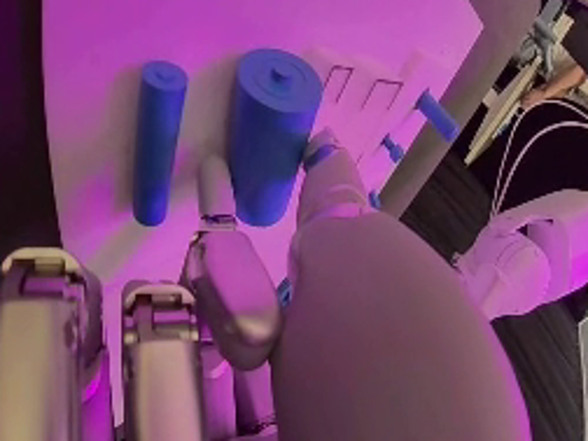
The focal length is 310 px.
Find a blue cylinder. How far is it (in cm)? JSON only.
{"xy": [162, 85], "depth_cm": 8.2}
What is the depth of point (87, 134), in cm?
8.6
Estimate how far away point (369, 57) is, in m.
0.170
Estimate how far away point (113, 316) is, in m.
0.154
